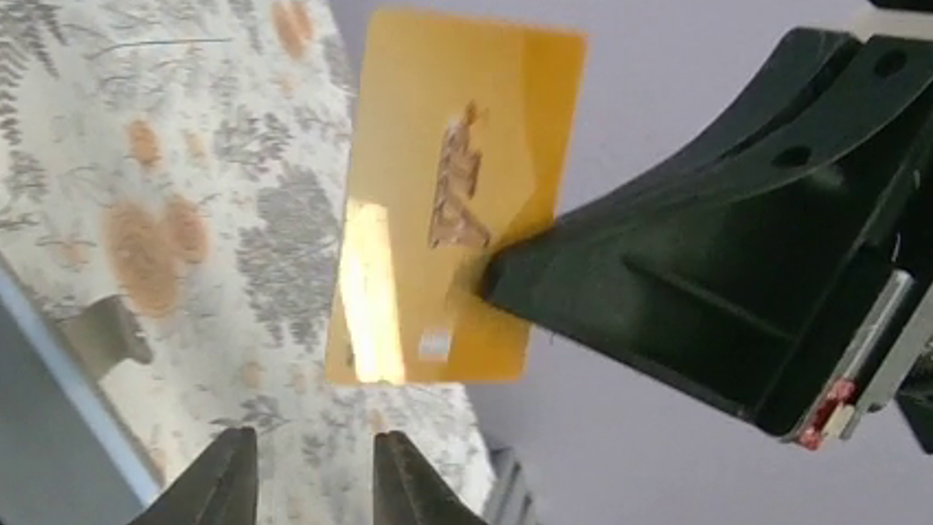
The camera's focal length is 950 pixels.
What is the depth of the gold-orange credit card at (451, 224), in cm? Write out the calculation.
True size ~ 8.3 cm
Endpoints: (430, 380), (479, 21)
Apparent size = sqrt((479 - 430)**2 + (380 - 21)**2) = 362 px
Depth = focal length * true size / apparent size = 950 * 8.3 / 362 = 21.8 cm
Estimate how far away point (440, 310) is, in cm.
22.4
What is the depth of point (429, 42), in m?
0.20
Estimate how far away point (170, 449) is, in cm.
33.6
